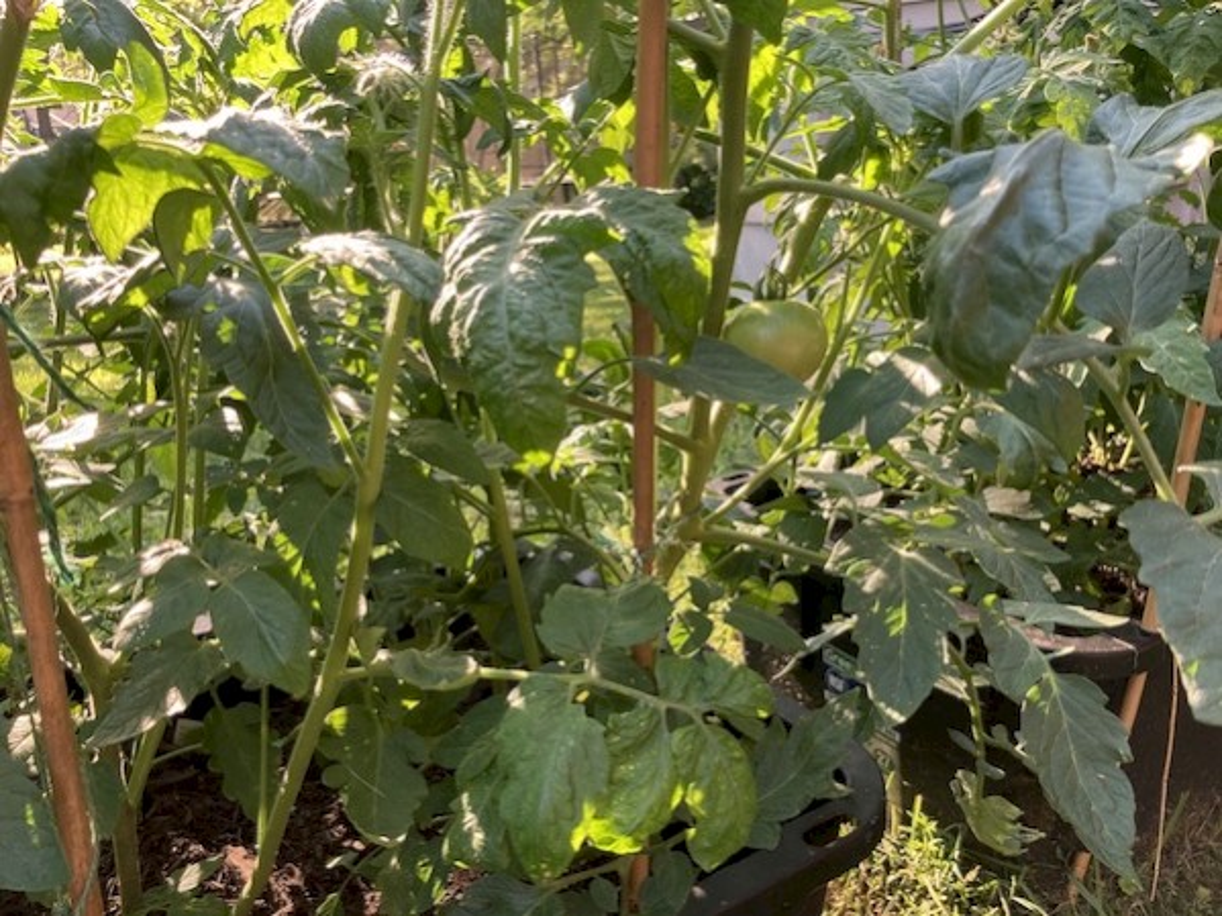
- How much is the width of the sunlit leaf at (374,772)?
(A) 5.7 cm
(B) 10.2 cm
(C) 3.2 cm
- (A)
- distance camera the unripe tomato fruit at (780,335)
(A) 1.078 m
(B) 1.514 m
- (A)
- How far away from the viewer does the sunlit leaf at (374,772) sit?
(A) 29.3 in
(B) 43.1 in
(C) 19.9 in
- (B)
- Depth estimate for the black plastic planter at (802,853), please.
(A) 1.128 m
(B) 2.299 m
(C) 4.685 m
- (A)
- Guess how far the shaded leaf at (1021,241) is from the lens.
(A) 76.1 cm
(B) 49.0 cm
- (A)
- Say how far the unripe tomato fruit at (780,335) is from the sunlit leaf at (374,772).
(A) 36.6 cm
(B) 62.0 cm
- (A)
